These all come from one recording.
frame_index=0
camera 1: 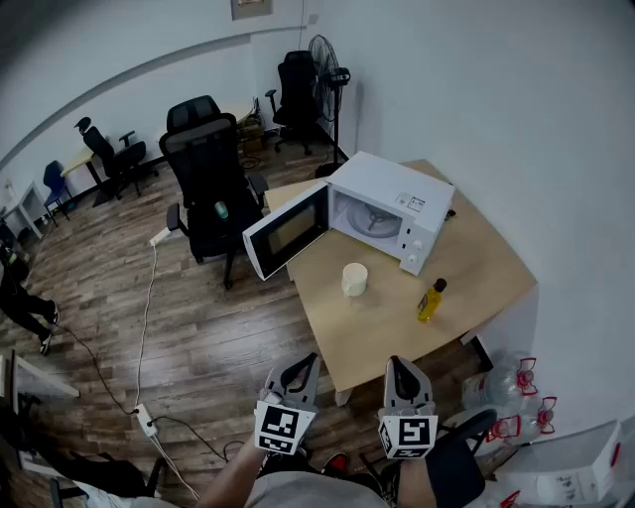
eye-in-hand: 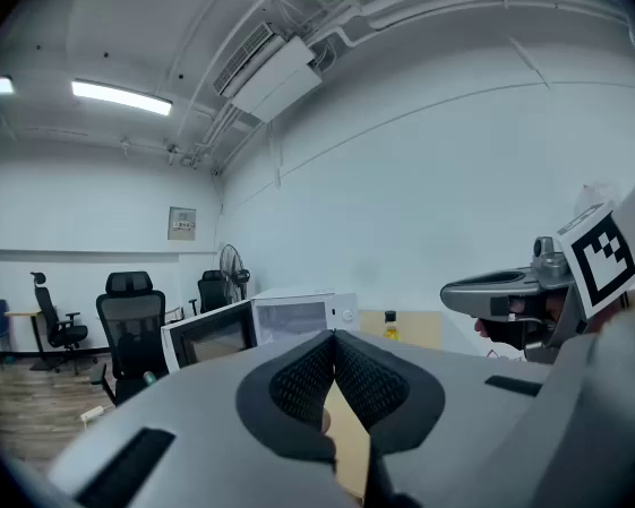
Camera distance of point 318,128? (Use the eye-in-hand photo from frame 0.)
Looks like 59.9 inches.
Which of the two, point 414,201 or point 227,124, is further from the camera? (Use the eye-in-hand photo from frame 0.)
Point 227,124 is deeper.
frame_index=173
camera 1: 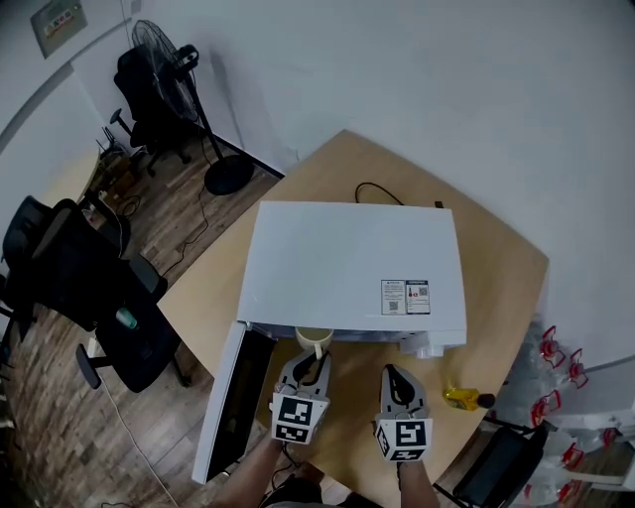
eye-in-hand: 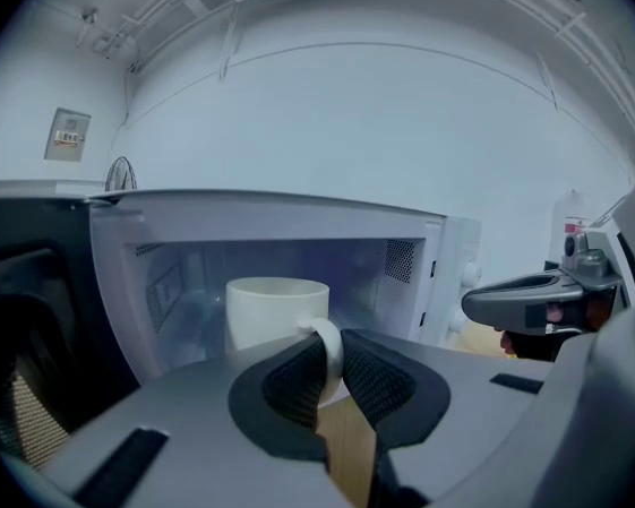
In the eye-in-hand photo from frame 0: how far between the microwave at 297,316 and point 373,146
Somewhere around 52.5 inches.
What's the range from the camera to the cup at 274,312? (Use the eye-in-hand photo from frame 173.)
Roughly 4.2 inches from the viewpoint.
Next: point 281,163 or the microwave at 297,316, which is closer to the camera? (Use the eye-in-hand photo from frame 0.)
The microwave at 297,316 sits closer.
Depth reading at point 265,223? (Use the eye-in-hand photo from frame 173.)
4.2 inches from the camera.
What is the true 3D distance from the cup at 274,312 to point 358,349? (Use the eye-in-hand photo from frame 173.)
Best guess: 2.2 inches.
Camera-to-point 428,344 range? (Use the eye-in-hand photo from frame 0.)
It's about 21.9 inches away.
